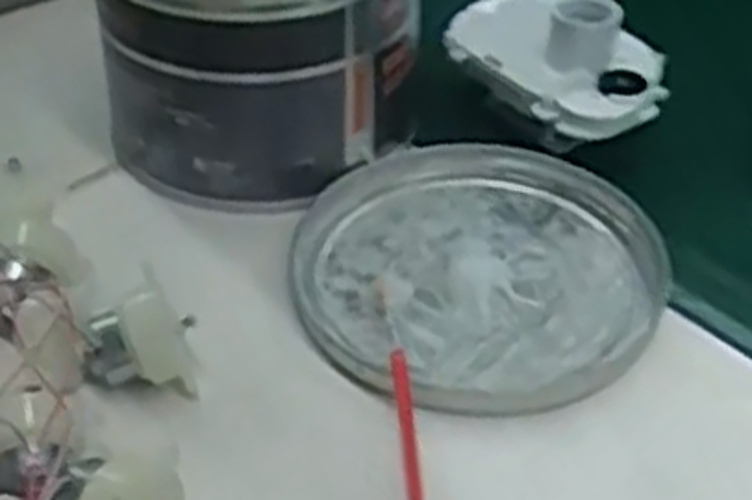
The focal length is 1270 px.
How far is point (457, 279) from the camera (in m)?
0.458
